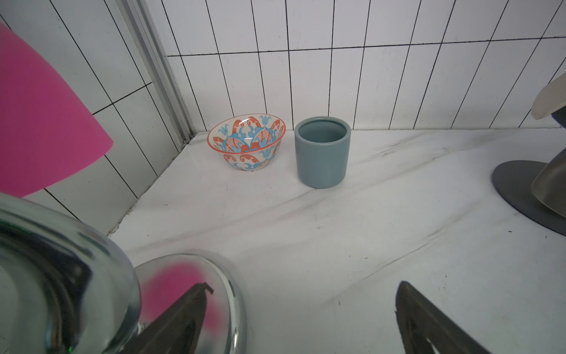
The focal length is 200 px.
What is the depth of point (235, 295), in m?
0.179
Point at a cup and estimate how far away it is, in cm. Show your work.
Pixel: (323, 134)
Edge pixels: (322, 116), (322, 188)
Span in pixels = 188 - 116 = 72 px
Real span ≈ 9.5 cm
Distance from the camera = focal length * real span / span in pixels = 200 * 9.5 / 72 = 26.4 cm
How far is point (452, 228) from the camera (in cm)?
22.5
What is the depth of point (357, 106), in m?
0.413
